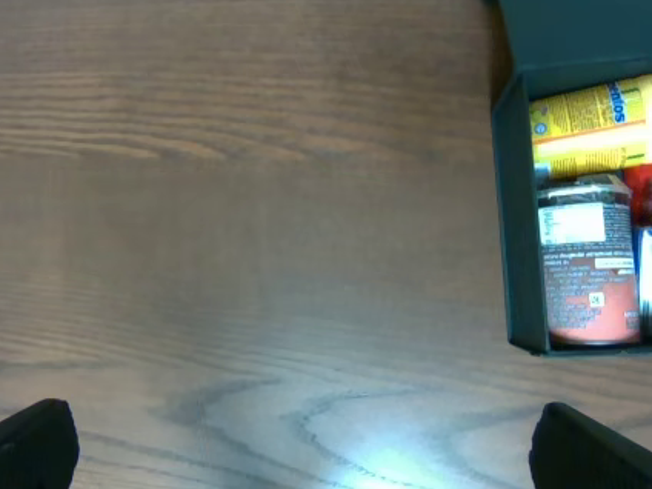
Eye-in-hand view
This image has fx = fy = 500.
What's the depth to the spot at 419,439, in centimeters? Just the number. 38.9
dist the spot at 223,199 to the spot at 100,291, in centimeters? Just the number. 13.8
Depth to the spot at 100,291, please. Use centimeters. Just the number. 43.1
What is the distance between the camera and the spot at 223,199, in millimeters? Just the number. 424
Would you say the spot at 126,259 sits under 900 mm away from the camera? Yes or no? Yes
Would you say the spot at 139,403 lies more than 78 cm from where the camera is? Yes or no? No
